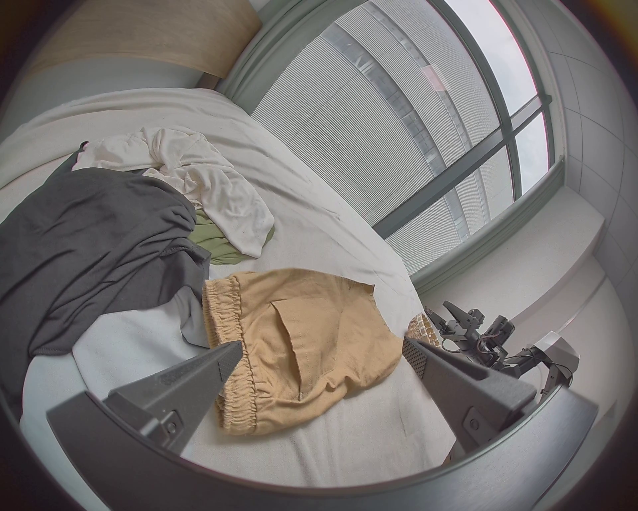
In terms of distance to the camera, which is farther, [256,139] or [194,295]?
[256,139]

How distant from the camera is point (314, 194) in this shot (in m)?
0.708

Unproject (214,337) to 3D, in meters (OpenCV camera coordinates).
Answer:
(-0.092, 0.073, 0.130)

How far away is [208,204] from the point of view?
232mm

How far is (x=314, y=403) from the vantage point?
0.177 meters

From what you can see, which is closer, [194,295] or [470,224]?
[194,295]

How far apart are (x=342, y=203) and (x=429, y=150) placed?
87.5cm

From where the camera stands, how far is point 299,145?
3.298 ft

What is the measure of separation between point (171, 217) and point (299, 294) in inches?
7.73

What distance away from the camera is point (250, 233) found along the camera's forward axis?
28.6cm

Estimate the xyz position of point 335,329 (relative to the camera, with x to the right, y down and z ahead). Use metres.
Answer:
(0.029, 0.123, 0.275)

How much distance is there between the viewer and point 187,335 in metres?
0.131

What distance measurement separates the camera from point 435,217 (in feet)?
4.281

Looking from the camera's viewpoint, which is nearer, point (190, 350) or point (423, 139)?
point (190, 350)

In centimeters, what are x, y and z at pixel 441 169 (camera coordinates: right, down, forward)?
(102.4, -71.6, 115.3)

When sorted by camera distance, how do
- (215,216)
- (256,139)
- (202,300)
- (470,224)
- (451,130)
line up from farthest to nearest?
1. (470,224)
2. (451,130)
3. (256,139)
4. (215,216)
5. (202,300)

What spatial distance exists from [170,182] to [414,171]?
4.880ft

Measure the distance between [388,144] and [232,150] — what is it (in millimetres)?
1080

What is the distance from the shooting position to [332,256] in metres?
0.494

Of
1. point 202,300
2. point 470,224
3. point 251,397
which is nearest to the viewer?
point 251,397

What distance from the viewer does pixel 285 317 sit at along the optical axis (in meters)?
0.197

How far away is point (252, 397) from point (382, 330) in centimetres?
41.1

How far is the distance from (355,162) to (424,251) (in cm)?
108.7
